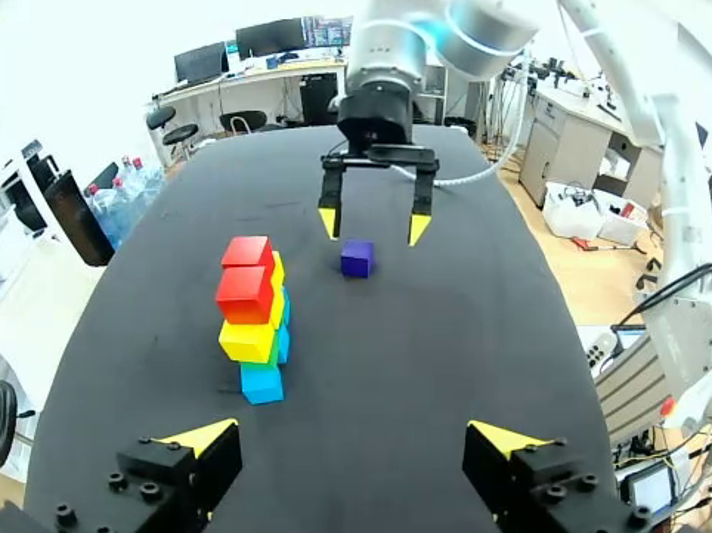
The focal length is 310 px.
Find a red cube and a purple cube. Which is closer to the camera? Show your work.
Red cube: pixel (245, 291), depth ≈ 19.5 cm
Purple cube: pixel (358, 260), depth ≈ 33.8 cm
Compare the depths: 19.5 < 33.8
Closer: red cube
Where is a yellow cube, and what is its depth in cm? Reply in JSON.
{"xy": [245, 343], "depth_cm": 20.6}
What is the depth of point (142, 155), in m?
2.053
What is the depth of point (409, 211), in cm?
43.4
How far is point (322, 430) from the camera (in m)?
0.253
